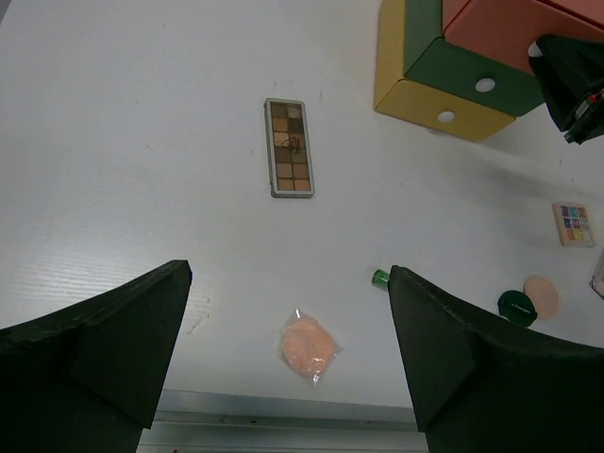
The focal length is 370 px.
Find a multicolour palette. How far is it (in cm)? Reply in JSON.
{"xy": [573, 219], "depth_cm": 59.0}
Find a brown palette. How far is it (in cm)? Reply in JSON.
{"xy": [290, 169], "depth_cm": 45.1}
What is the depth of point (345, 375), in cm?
41.1
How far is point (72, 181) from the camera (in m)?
0.376
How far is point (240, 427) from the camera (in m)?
0.365
